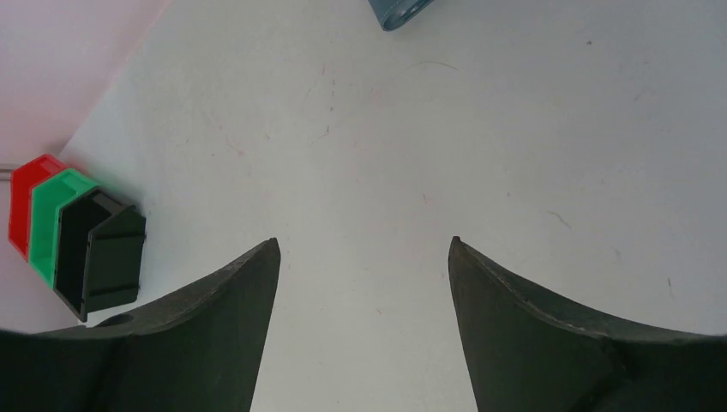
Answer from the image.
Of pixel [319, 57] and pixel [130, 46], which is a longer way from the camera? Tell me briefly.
Pixel [130, 46] is more distant.
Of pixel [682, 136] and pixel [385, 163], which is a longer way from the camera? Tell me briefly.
Pixel [385, 163] is more distant.
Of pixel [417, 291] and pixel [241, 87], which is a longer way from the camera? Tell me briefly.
Pixel [241, 87] is more distant.
